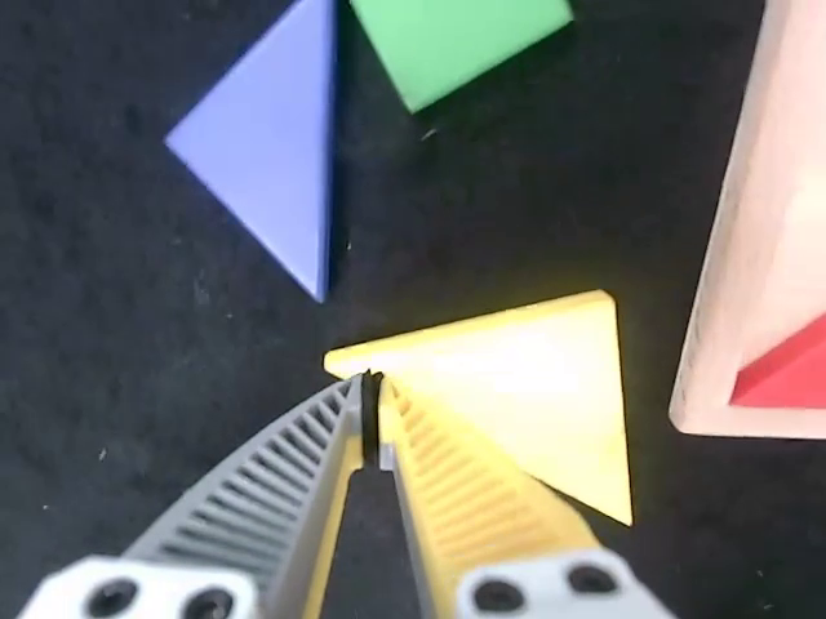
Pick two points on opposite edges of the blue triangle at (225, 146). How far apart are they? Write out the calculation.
Real span: about 3.3 cm
Edges: (168, 145), (329, 150)
Span in the image = sqrt((329 - 168)^2 + (150 - 145)^2) = 161 px
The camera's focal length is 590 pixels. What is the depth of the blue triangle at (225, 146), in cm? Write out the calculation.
Distance from the camera = focal length * real span / span in the image = 590 * 3.3 / 161 = 12.1 cm
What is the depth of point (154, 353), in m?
0.148
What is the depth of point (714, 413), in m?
0.148
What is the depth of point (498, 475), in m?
0.096
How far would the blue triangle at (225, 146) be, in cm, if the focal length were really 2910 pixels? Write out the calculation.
Distance from the camera = focal length * real span / span in the image = 2910 * 3.3 / 161 = 59.6 cm
